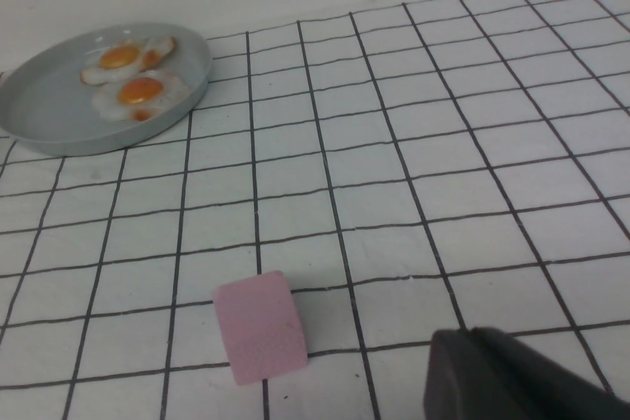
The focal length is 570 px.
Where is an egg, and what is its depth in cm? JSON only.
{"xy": [132, 57], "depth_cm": 51.3}
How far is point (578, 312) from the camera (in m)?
0.267
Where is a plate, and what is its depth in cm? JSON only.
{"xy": [43, 111], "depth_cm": 49.1}
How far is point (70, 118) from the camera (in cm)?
47.5
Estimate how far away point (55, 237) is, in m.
0.370
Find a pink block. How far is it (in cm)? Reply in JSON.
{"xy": [253, 304], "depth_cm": 25.3}
